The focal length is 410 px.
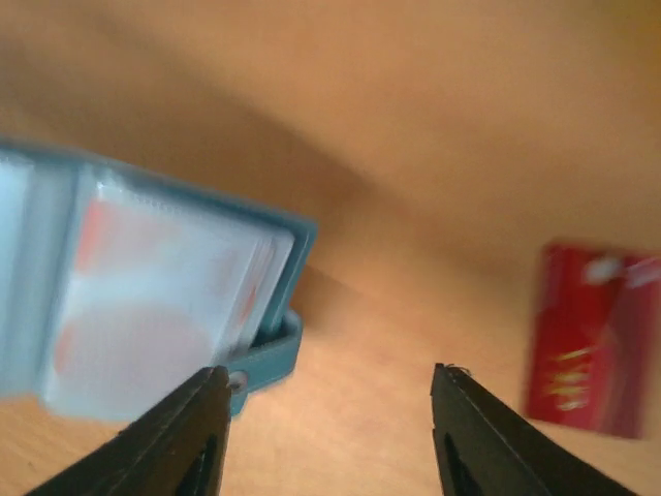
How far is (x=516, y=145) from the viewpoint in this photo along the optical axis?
0.618 ft

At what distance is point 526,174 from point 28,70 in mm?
273

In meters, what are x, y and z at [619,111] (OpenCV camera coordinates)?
(0.132, -0.061, 0.182)

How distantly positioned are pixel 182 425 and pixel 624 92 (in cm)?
21.9

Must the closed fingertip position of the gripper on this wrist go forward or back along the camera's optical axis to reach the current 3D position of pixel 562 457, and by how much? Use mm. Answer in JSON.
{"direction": "back", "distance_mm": 39}

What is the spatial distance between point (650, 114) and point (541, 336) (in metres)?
0.111

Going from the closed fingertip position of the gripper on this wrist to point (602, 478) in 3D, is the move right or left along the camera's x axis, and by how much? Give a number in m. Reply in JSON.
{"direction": "right", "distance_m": 0.035}

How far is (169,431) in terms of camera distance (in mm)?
66

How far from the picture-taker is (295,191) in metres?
0.203

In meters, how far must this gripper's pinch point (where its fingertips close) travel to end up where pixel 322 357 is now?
0.106

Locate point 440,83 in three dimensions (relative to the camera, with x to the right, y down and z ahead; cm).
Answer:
(5.4, -7.8, 19.4)

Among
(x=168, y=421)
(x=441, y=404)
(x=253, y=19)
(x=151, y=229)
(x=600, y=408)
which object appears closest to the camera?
(x=168, y=421)

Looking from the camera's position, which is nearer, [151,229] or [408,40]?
[151,229]

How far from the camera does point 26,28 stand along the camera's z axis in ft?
0.749

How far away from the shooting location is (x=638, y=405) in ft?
0.585

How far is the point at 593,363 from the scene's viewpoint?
181mm

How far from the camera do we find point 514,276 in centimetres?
18.7

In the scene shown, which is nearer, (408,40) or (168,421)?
(168,421)

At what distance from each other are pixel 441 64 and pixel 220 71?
0.112m

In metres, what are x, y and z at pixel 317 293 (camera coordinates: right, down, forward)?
(-0.005, 0.024, 0.201)

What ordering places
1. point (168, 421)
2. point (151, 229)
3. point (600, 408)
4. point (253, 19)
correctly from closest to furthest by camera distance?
point (168, 421), point (151, 229), point (600, 408), point (253, 19)

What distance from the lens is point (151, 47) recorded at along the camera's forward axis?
217 mm

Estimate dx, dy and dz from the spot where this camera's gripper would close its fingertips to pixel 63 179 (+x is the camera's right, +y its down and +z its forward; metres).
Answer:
(-0.072, -0.052, 0.013)

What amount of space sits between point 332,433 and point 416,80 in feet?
0.580

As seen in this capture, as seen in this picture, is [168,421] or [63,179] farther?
[63,179]

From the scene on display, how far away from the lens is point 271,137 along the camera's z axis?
0.206 meters

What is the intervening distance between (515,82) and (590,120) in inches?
1.48
